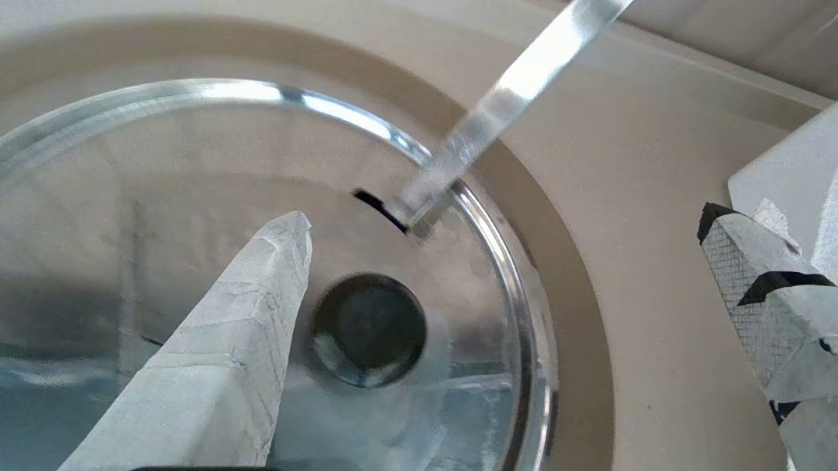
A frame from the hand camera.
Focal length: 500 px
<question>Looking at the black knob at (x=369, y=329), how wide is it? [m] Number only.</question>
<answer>0.046</answer>
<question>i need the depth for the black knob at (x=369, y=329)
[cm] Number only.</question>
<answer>20.2</answer>
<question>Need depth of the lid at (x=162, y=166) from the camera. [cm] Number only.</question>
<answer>20.1</answer>
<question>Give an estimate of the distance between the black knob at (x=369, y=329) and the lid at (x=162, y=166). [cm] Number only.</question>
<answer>10.6</answer>
